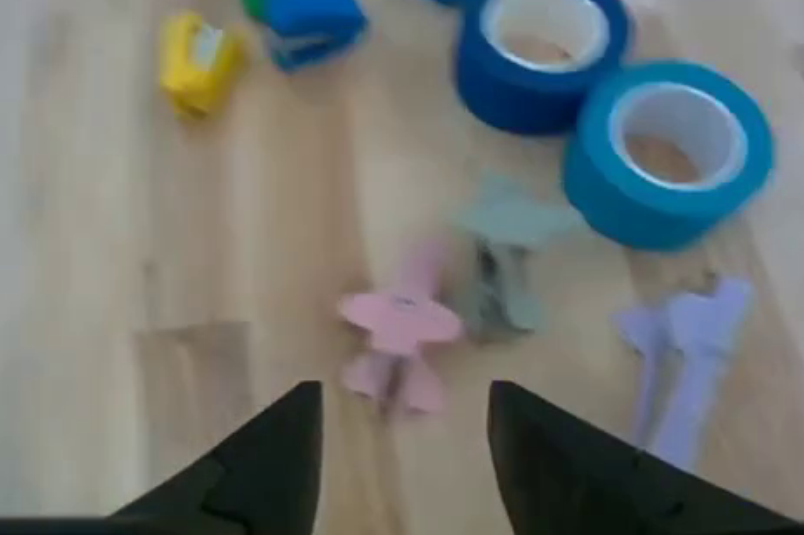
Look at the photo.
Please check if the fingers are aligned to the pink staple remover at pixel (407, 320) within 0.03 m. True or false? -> true
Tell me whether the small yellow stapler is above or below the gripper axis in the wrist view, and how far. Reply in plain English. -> Approximately 0.075 m up.
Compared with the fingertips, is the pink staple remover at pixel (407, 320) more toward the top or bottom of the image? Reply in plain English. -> The pink staple remover at pixel (407, 320) is nearer the top of the image than the fingertips.
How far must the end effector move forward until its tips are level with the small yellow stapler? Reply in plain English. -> Still 0.143 m.
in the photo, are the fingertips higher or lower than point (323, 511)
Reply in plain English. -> The fingertips are higher in the photo.
